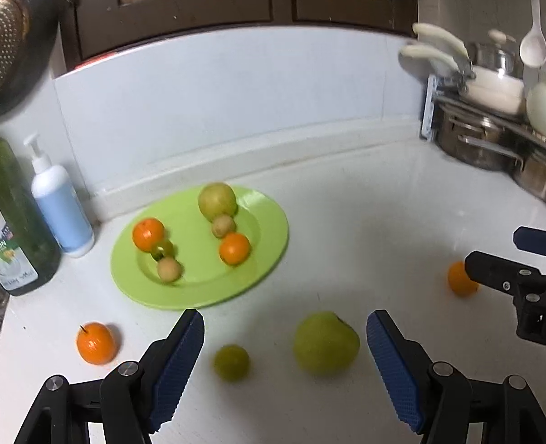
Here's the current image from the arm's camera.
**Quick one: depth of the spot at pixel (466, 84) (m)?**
approx. 0.438 m

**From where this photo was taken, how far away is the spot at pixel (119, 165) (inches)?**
approx. 15.2 in

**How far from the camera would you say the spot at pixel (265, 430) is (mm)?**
approx. 161 mm

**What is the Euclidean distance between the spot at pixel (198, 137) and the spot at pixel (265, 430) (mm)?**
approx. 405 mm

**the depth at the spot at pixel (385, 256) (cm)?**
approx. 29.7 cm

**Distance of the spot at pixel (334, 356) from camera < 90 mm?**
no

